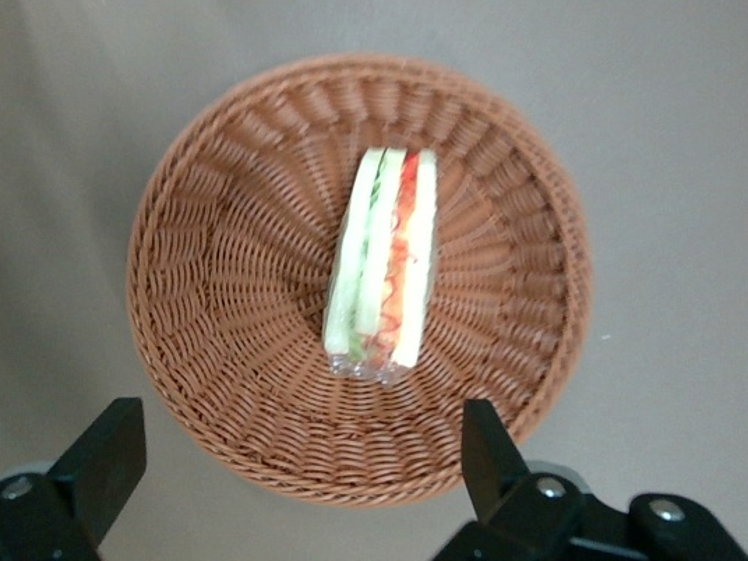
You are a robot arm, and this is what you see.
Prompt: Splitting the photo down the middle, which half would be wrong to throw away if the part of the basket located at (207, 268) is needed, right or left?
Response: left

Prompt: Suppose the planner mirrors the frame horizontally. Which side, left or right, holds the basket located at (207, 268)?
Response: right

